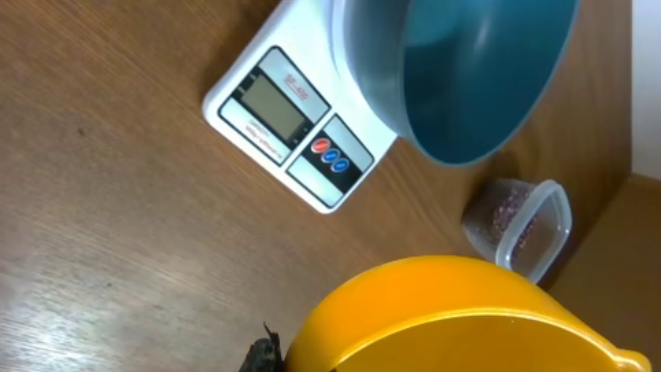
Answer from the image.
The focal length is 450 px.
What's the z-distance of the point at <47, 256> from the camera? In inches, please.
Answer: 9.7 in.
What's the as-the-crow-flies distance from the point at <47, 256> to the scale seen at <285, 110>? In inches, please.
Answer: 6.7 in.
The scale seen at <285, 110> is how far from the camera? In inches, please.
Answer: 11.7 in.
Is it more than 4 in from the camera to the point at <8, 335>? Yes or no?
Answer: Yes.
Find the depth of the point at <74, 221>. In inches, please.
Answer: 9.8 in.
